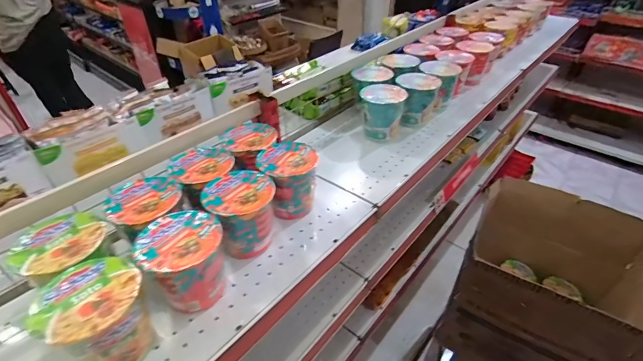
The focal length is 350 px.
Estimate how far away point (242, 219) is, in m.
0.508
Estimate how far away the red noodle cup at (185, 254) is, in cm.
48.6
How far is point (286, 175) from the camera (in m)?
0.581
